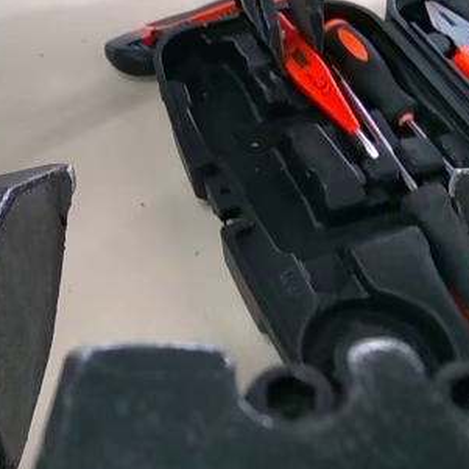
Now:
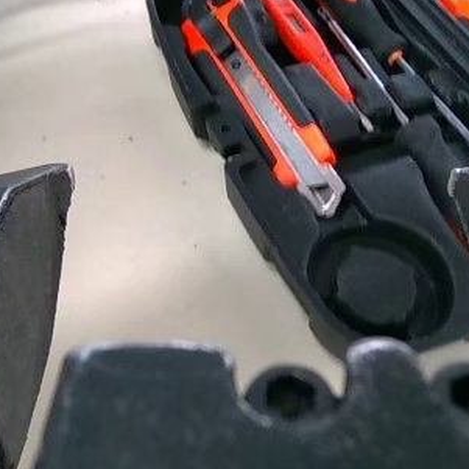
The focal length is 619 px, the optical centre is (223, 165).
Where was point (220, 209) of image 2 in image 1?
[218, 280]
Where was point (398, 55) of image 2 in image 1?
[408, 117]
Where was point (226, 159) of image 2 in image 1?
[224, 223]
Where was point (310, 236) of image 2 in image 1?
[307, 308]
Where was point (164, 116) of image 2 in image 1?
[166, 174]
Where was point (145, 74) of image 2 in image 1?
[150, 130]
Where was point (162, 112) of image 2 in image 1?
[165, 170]
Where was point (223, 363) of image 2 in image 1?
on the gripper
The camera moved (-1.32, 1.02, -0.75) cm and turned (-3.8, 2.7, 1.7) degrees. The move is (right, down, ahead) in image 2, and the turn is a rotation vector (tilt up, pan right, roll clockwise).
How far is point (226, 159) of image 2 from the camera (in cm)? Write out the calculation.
Match in image 1: (224, 223)
Lens distortion: small
With the camera's turn undone = (224, 223) rotated by (3.8, -2.7, -1.7) degrees = (196, 182)
Shift in x = 196 - 226 = -30 px
Pixels from centre = 196 - 223 = -27 px
Depth = (focal length * move right - pixels from centre * move ahead) / shift = (619 * (-1.32) - (-27) * (-0.75)) / (-30) = (-817.08 - 20.25) / (-30) = -837.33 / (-30) = 27.9 cm
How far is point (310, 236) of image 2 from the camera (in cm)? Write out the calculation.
Match in image 1: (307, 308)
Lens distortion: small
With the camera's turn undone = (307, 308) rotated by (3.8, -2.7, -1.7) degrees = (280, 263)
Shift in x = 280 - 310 = -30 px
Pixels from centre = 280 - 223 = 57 px
Depth = (focal length * move right - pixels from centre * move ahead) / shift = (619 * (-1.32) - 57 * (-0.75)) / (-30) = (-817.08 - (-42.75)) / (-30) = -774.33 / (-30) = 25.8 cm
